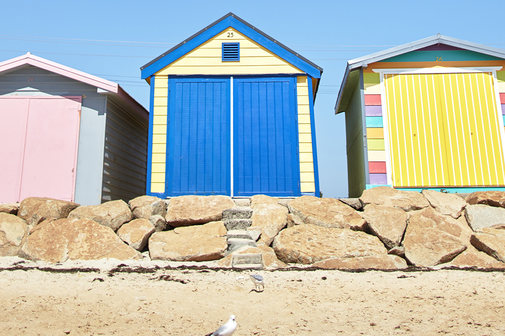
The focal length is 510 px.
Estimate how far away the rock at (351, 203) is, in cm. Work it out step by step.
Opposite edges: (341, 198), (362, 210)
Actual size ~ 38.7 cm
Size in pixels = sqrt((362 - 341)**2 + (210 - 198)**2) = 24 px
Depth = focal length * actual size / size in pixels = 510 * 38.7 / 24 = 822.4 cm
